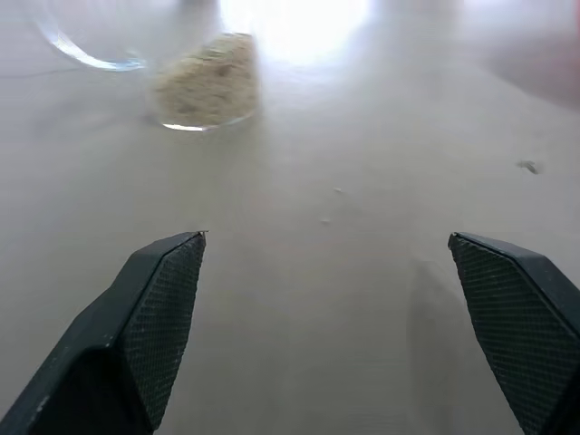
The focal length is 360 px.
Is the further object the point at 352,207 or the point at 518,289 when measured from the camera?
the point at 352,207

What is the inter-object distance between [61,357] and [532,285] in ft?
0.274

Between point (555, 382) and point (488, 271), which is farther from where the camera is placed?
point (488, 271)

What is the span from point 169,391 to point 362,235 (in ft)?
0.258

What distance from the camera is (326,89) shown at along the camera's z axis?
20.2 cm

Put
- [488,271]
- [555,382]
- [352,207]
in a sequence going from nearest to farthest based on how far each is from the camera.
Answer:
[555,382]
[488,271]
[352,207]

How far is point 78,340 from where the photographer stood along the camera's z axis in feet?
0.186

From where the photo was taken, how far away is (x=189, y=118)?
0.180m

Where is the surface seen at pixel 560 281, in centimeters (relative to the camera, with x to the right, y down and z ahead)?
(5.2, 1.2, 6.9)

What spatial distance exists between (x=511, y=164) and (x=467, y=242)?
7.9 cm

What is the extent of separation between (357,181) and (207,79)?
0.286 feet

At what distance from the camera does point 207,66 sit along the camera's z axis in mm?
166

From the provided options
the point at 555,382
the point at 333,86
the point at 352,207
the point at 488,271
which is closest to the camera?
the point at 555,382

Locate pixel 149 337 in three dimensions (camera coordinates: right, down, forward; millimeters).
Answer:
(-26, 22, 66)

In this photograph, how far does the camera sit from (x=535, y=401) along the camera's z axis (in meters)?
0.066

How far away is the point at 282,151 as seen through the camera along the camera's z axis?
167 mm

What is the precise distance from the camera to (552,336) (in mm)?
62

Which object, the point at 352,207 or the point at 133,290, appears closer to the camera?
the point at 133,290

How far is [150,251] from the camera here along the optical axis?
3.08 inches

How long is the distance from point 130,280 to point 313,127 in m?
0.131

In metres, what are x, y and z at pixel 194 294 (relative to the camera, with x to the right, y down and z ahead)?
(-0.026, 0.020, 0.094)

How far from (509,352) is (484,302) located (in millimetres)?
14

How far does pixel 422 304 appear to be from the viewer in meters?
0.103
